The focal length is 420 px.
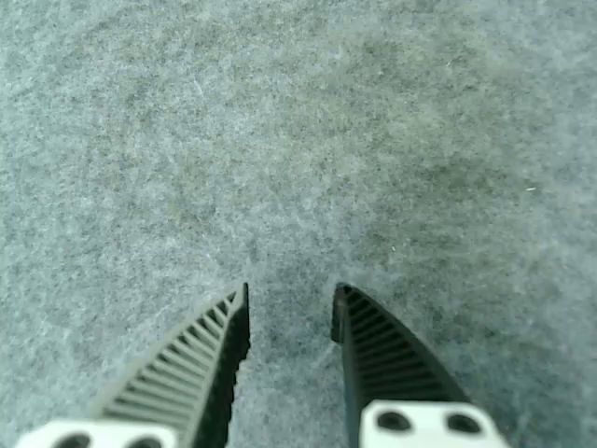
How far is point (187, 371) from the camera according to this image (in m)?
0.091

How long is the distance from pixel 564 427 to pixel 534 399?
12mm

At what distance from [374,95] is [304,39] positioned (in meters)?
0.040

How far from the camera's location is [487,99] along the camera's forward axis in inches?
6.43

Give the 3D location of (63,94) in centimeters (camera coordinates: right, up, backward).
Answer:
(-10.2, 5.7, -18.6)

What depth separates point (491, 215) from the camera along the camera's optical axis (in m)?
0.151

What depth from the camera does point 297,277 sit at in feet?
0.502

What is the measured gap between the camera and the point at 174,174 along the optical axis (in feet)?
0.557

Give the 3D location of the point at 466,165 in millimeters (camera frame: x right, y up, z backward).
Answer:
(64, 22, -157)

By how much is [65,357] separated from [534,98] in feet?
0.658

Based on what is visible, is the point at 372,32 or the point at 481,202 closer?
the point at 481,202

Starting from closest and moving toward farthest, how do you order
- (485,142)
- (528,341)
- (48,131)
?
(528,341) → (485,142) → (48,131)

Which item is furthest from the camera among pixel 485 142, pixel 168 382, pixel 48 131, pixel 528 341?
pixel 48 131

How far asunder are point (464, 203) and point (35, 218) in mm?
168

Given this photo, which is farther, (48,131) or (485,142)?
(48,131)

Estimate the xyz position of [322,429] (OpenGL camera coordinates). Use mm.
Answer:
(9, -67, -138)

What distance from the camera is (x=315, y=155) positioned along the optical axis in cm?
16.5

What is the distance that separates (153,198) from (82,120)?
0.165 ft

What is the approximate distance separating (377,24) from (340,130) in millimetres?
51

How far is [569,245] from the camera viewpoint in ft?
0.477

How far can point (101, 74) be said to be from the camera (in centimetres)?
18.7

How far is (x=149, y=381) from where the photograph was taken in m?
0.088

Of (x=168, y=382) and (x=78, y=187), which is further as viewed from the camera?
(x=78, y=187)
